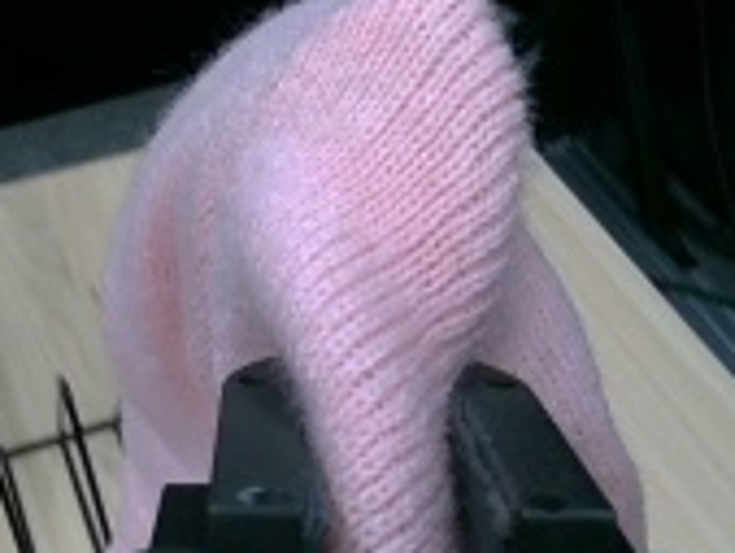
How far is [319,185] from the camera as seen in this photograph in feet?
0.328

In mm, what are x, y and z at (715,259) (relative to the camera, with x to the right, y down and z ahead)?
(599, -26, 1719)

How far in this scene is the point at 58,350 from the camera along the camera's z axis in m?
0.538

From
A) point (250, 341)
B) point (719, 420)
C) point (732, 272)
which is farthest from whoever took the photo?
point (732, 272)

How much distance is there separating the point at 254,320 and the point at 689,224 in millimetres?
1732

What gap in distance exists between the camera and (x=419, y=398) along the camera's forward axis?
9.3 centimetres

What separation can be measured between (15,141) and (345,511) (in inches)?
52.66

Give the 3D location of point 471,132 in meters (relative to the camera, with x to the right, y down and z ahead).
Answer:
(0.010, -0.014, 0.098)

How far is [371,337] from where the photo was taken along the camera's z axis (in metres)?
0.094

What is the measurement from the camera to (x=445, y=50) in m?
0.098

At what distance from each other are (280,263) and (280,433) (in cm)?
1.9

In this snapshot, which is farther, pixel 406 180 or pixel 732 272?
pixel 732 272

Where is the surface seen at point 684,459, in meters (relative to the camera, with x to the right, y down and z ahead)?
(0.180, 0.105, 0.553)

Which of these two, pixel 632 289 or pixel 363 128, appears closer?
pixel 363 128

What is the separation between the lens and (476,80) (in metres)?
0.098

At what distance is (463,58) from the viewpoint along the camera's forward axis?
0.098m

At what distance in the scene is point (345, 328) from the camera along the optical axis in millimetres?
95

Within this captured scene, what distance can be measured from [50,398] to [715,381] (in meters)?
0.397

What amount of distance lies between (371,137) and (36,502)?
43.4 centimetres

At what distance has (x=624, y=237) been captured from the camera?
172.0 cm

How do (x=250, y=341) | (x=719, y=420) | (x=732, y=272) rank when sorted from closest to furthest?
(x=250, y=341) < (x=719, y=420) < (x=732, y=272)

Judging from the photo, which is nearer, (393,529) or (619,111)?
(393,529)

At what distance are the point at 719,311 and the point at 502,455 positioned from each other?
5.425 ft
